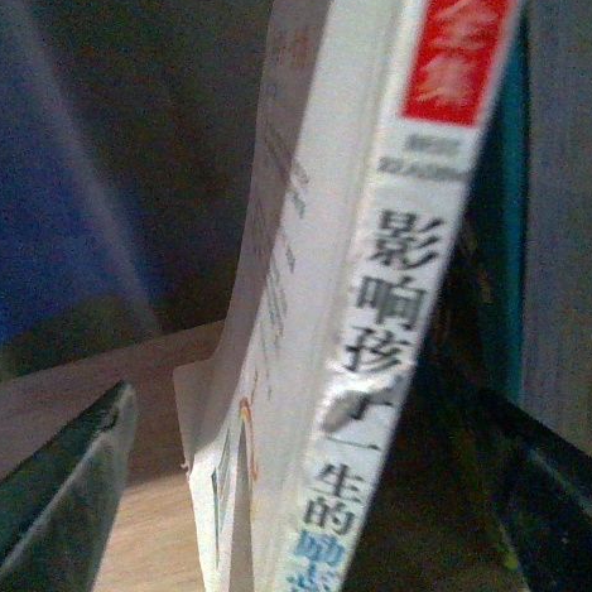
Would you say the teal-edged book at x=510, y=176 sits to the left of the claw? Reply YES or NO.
NO.
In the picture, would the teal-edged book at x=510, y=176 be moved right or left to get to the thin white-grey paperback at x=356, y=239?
left
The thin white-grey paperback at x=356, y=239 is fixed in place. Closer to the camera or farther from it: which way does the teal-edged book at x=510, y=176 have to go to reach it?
closer
